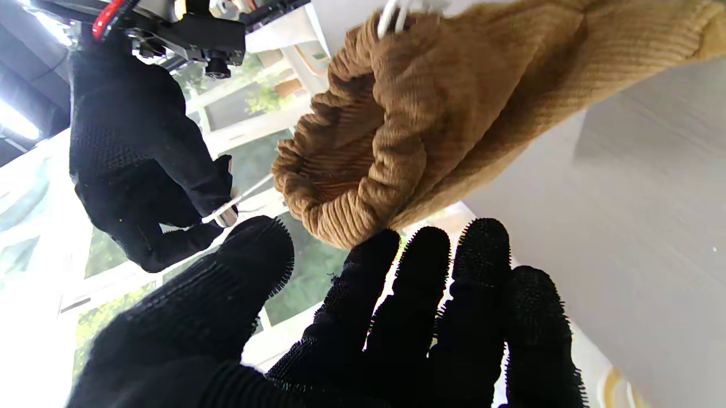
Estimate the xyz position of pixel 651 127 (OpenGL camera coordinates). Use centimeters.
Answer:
(20.9, 6.3, -21.5)

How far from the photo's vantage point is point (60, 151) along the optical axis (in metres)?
0.985

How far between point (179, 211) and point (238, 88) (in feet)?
2.953

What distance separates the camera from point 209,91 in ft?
3.241

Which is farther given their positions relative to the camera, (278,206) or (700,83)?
(278,206)

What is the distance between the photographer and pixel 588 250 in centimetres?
33.8

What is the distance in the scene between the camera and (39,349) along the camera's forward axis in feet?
1.907

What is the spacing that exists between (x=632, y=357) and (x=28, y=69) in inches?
160.23

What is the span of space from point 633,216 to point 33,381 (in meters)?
0.916

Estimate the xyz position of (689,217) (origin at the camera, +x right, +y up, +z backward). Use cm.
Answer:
(24.3, 0.0, -22.1)

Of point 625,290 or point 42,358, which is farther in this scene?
point 42,358

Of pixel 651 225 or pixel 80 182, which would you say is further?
pixel 651 225

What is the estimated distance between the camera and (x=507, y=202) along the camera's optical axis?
0.443m

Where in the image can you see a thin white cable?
[241, 198]

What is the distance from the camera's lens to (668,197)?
0.228m

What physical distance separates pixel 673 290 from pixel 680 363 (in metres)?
0.094

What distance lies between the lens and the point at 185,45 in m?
0.197

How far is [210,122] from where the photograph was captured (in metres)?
0.895
